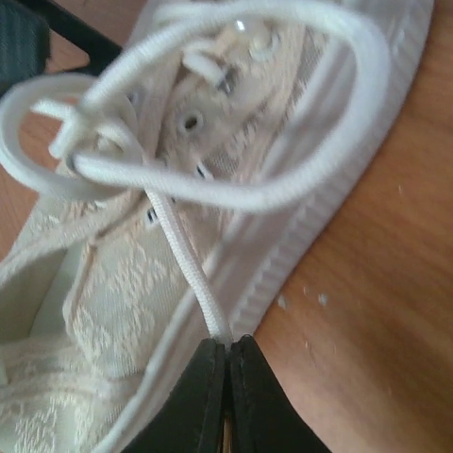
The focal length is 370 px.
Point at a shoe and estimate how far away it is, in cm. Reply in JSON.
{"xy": [215, 148], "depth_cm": 10.5}
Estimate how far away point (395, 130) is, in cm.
12.5
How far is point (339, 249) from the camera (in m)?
0.128
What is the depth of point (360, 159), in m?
0.120
